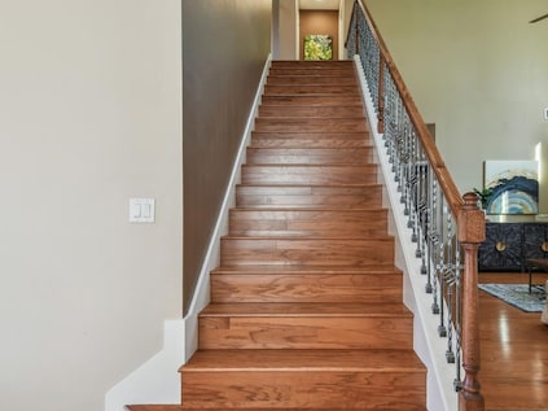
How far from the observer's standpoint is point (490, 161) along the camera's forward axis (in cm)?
668

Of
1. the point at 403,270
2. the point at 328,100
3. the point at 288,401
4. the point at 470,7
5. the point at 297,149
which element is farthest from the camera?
the point at 470,7

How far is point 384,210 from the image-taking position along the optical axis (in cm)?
276

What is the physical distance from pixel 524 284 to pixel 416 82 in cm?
398

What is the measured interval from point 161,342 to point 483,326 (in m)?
2.89

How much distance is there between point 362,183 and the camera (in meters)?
3.24

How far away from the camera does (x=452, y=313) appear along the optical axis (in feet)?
5.61

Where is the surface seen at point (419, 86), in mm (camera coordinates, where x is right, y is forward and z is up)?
(2700, 6950, 2203)

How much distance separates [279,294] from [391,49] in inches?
244

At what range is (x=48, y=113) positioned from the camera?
2039mm

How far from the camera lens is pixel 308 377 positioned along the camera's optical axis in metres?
1.81

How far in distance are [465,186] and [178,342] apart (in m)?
6.37

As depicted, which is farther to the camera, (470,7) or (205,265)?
(470,7)

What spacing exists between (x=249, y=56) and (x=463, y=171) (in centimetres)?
467

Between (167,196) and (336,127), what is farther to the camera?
(336,127)

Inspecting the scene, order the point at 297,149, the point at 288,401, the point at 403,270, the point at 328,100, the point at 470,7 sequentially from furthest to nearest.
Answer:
the point at 470,7 → the point at 328,100 → the point at 297,149 → the point at 403,270 → the point at 288,401

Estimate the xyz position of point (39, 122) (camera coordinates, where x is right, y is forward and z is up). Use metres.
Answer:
(-1.15, 2.04, 0.41)

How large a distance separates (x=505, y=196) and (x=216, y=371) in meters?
6.54

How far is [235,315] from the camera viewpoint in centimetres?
210

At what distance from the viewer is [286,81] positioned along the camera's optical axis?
5.27 m

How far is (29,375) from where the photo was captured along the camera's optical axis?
2.04 meters

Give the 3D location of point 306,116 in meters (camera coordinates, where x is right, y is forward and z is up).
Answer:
(0.37, 4.27, 0.98)
